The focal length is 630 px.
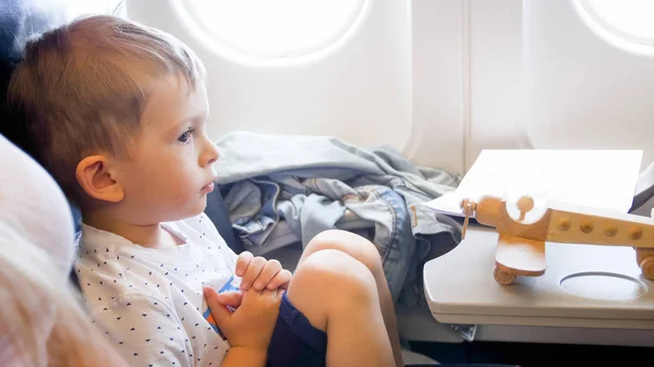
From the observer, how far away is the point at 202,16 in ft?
4.74

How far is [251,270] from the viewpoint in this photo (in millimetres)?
858

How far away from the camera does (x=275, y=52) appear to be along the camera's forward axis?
1454mm

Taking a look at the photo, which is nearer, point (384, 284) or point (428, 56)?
point (384, 284)

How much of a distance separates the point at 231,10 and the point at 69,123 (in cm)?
80

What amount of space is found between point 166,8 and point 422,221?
0.76 meters

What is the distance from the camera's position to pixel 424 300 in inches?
49.3

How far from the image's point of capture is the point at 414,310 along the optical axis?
1.32 meters

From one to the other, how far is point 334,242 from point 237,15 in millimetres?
752

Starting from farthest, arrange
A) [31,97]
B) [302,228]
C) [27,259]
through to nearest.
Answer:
[302,228] > [31,97] > [27,259]

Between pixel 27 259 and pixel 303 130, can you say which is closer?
pixel 27 259

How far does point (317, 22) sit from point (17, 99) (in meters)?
0.83

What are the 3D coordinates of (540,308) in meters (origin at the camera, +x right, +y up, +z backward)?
(0.22, -0.13, -0.65)

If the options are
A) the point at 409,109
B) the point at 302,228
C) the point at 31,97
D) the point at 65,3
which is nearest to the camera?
the point at 31,97

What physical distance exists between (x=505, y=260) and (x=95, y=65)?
52 cm

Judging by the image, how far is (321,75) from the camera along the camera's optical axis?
1.42 meters

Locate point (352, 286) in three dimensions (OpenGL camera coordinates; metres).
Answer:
(0.03, -0.13, -0.79)

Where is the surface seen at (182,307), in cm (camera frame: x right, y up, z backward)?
(-18, -15, -79)

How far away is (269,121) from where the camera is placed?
1484mm

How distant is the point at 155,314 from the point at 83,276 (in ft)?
0.33

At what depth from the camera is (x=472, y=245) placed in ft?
2.65

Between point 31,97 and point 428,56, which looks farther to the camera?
point 428,56

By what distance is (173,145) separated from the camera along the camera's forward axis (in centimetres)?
79
